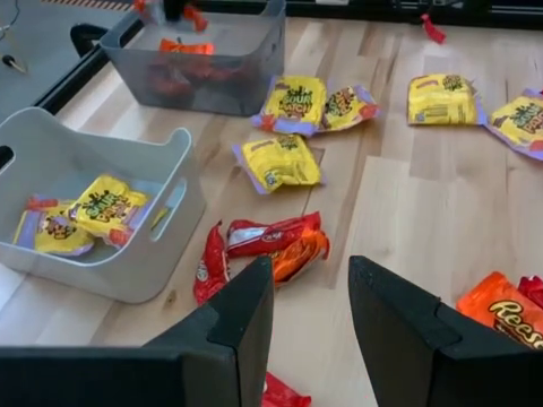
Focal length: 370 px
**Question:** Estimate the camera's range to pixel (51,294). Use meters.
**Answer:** Around 0.317 meters.

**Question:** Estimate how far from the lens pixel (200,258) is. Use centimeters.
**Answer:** Around 32.3 centimeters.

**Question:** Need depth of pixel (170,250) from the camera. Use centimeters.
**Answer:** Around 30.1 centimeters.

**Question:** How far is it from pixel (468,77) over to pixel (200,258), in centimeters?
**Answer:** Around 38.0 centimeters.

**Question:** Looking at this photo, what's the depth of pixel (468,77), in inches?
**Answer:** Around 17.2 inches.

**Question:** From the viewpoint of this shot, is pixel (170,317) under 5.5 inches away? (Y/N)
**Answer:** N.

